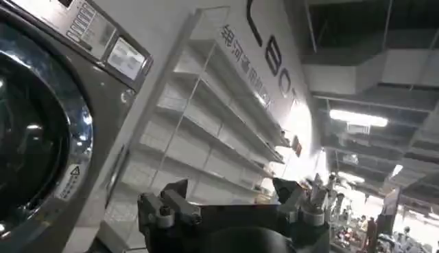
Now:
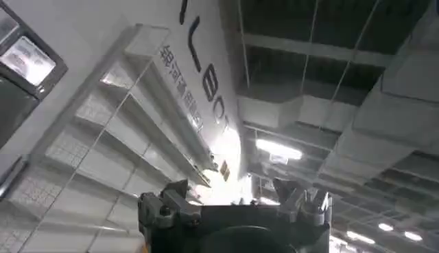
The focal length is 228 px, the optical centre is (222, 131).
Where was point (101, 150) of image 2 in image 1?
[182, 135]
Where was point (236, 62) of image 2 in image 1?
[299, 27]
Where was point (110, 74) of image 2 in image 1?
[180, 63]
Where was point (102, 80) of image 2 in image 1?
[174, 69]
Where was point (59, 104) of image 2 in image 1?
[143, 98]
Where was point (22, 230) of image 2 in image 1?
[134, 204]
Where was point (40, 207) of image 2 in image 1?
[143, 187]
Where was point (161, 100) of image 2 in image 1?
[228, 80]
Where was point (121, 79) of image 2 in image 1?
[191, 66]
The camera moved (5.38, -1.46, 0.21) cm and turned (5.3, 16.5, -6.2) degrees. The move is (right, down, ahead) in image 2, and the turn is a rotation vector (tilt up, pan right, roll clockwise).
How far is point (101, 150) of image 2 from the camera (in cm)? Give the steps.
In image 1: (182, 135)
Lens distortion: small
With the camera's turn undone = (182, 135) rotated by (-5.3, -16.5, 6.2) degrees = (107, 149)
Parallax in x = 107 - 101 = 6 px, too small to triangulate
Depth by eye ≈ 218.3 cm
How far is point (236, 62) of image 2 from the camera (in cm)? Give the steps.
In image 1: (299, 27)
Lens distortion: small
With the camera's turn undone = (299, 27) rotated by (-5.3, -16.5, 6.2) degrees = (238, 61)
Parallax in x = 238 - 236 = 2 px, too small to triangulate
Depth by eye ≈ 464.6 cm
